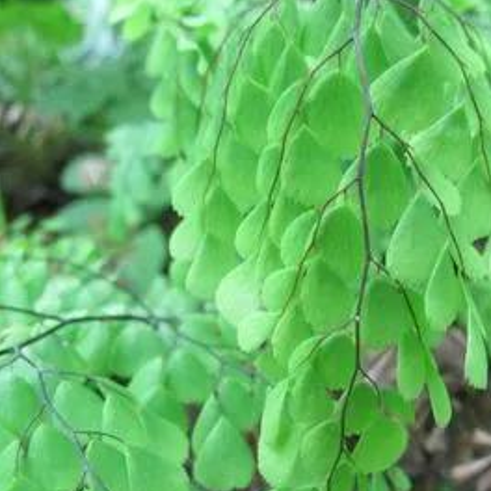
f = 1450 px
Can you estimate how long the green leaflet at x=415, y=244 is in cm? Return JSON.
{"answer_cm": 1.7}
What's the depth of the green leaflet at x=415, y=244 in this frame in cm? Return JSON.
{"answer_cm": 27.5}
